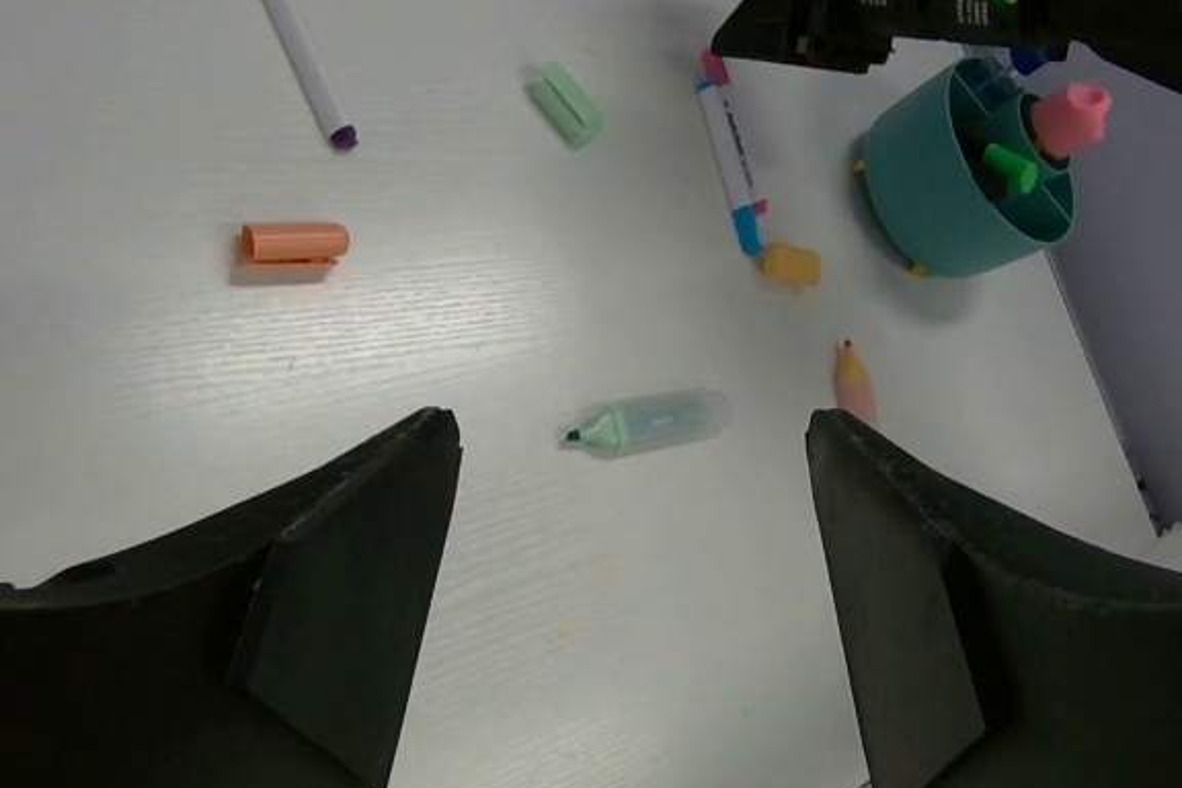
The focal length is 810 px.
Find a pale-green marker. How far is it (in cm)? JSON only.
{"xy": [653, 423], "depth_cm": 41.7}
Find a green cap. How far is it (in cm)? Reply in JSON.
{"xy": [569, 105], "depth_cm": 44.7}
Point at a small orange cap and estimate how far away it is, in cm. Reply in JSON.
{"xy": [791, 263], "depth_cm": 51.2}
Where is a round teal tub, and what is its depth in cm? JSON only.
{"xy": [944, 210], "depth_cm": 54.0}
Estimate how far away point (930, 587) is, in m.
0.082
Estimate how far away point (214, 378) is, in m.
0.313
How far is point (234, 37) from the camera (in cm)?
36.0
